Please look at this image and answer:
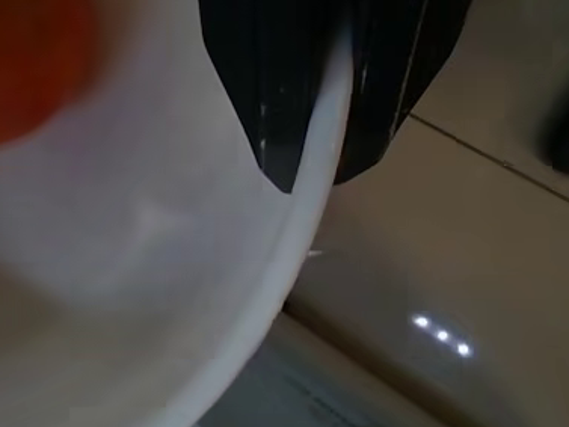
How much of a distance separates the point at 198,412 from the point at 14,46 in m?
0.084

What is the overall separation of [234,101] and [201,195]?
1.93 inches

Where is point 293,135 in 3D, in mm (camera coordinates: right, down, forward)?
(1, -10, 81)

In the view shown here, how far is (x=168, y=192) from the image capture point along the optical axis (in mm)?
132

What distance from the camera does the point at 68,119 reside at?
142 mm

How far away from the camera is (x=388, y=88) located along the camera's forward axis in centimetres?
7.7

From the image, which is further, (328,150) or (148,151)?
(148,151)

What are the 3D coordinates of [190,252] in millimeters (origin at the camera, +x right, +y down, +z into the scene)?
(-19, 8, 122)

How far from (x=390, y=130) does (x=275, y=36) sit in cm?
2.4

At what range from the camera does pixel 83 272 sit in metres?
0.139

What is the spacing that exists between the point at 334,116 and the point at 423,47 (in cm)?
1.3

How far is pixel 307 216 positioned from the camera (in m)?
0.082

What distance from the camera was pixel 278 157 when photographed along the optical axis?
0.084 meters

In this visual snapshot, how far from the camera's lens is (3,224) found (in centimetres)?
14.6

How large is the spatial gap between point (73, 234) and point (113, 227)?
0.012 m

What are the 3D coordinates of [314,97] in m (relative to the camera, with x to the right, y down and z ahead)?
(0.004, -0.015, 0.076)

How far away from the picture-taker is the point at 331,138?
7.8 centimetres

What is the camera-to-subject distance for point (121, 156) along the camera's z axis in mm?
138
